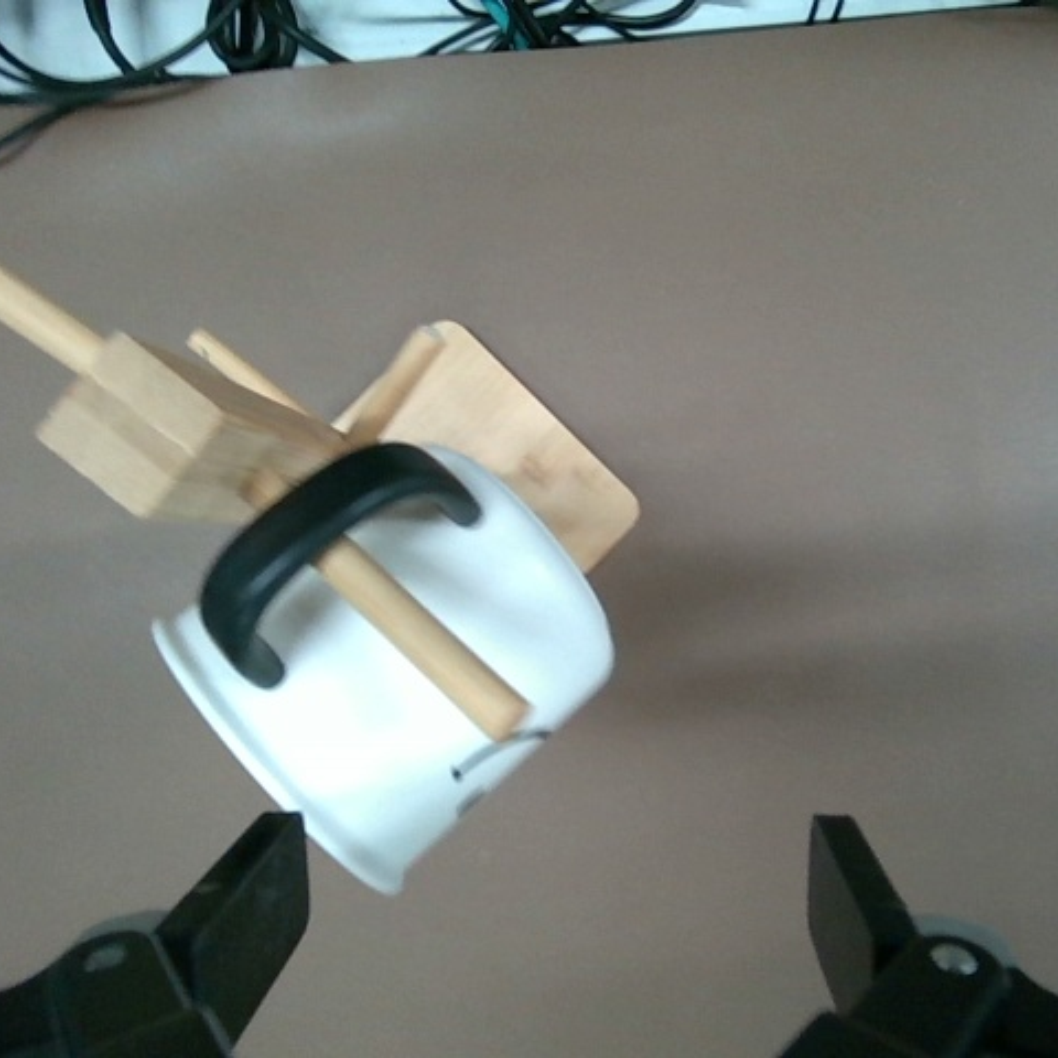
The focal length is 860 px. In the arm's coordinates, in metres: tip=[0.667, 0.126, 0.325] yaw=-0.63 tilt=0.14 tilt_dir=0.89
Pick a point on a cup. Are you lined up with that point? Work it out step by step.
Cup: pixel (325, 710)
Going straight down, the gripper lands at: (593, 677)
Offset right in the image ≈ -0.056 m
Offset up in the image ≈ 0.025 m (as if seen from straight overhead; perspective puts the point's pixel below the landing spot)
Image right, in the arm's axes = (cos(yaw), sin(yaw)) = (cos(-0.63), sin(-0.63)) = (0.808, -0.589)
Image up, in the arm's axes = (-sin(yaw), cos(yaw)) = (0.589, 0.808)
Move = offset right × image right + offset up × image up = -0.056 × (0.808, -0.589) + 0.025 × (0.589, 0.808) = (-0.031, 0.053) m
Target = tip + move = (0.667, 0.126) + (-0.031, 0.053) = (0.636, 0.179) m
Length of the move = √((-0.031)² + 0.053²) = 0.061 m
Lined up (within 0.02 m)? 0.061 ≥ 0.02, so no
